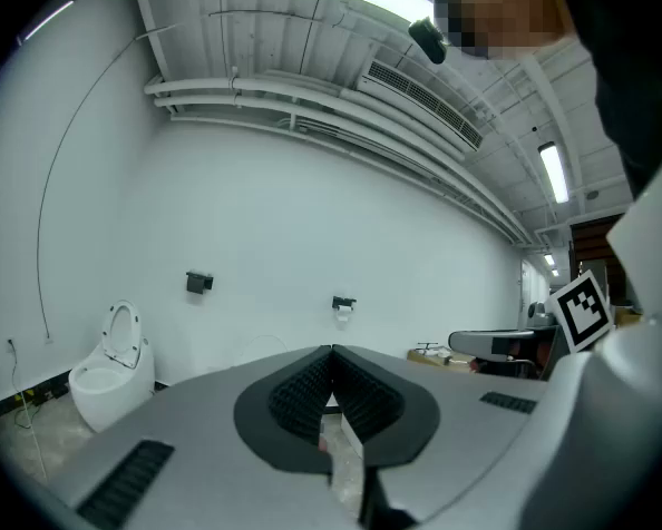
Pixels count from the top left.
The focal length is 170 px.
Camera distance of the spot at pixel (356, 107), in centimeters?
~98.9 centimeters.
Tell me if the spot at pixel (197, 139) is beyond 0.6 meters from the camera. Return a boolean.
True
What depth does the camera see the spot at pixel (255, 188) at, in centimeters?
~123.9 centimeters.
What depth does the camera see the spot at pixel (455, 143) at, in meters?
~1.153 meters.
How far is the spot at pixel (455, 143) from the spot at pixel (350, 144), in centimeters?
~102.5 centimeters.
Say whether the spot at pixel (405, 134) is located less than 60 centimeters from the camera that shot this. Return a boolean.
False
